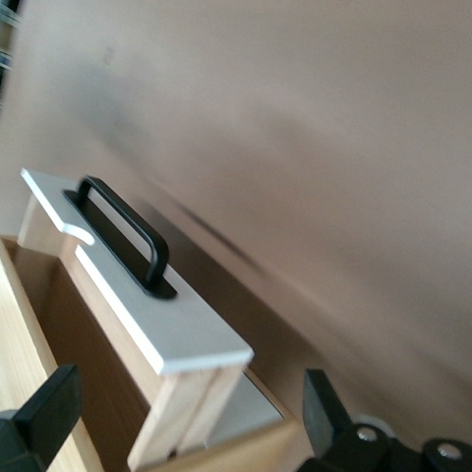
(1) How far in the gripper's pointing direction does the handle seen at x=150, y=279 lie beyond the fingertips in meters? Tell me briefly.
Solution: Around 0.120 m to go.
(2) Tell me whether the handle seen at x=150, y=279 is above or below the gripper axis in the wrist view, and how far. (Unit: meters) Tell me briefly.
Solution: 0.015 m up.
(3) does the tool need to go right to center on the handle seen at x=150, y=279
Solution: no
